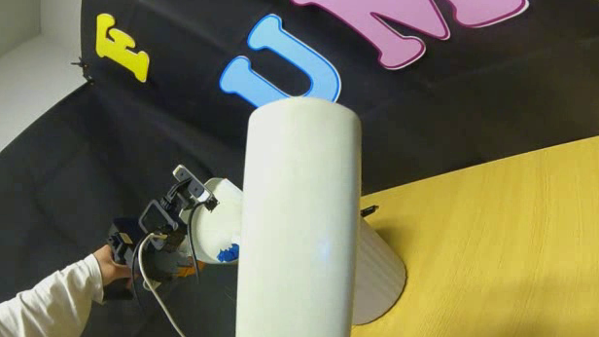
In this picture, how far from the camera is the white broom at (295, 277) (millimeters)? Tell me briefly.
Estimated at 80 millimeters.
Find the depth of the point at (211, 15). Report lengths in millimeters. Tell me briefly.
Roughly 1037 millimeters.
camera to the point at (403, 307) distance pls
Report lengths in millimeters. Answer in a sentence.
The point at (403, 307) sits about 617 millimeters away.
Kindly provide the distance between the white broom at (295, 277) and the point at (472, 266). Report lengths in millimeters. Answer in a sentence.
It's about 648 millimeters.
What's the distance from my viewpoint to the point at (367, 302) (millimeters)? Tell me briefly.
Looks like 611 millimeters.
